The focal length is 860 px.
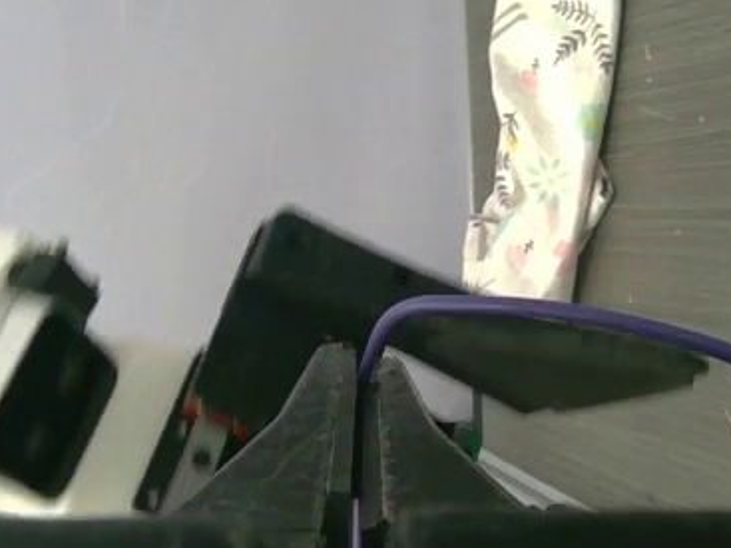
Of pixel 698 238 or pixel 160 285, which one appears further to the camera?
pixel 160 285

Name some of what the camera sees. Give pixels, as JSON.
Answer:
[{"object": "wire", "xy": [624, 319]}]

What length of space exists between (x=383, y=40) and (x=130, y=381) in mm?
669

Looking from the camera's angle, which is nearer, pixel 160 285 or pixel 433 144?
pixel 160 285

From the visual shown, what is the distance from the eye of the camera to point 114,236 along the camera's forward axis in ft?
2.533

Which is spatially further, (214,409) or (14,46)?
(14,46)

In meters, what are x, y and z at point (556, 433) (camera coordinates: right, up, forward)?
(0.157, -0.131, 0.705)

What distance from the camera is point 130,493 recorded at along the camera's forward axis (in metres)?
0.230

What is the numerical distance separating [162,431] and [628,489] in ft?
1.546

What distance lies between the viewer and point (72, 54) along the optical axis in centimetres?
74.5

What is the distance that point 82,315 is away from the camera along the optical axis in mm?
225

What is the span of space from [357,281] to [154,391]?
0.064 metres

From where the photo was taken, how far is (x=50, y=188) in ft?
2.458

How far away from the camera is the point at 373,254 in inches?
9.72

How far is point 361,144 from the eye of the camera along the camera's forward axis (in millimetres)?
852

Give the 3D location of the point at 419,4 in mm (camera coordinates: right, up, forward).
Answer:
(54, 270, 860)

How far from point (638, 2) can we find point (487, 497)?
548mm

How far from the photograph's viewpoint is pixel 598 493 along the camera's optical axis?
25.82 inches
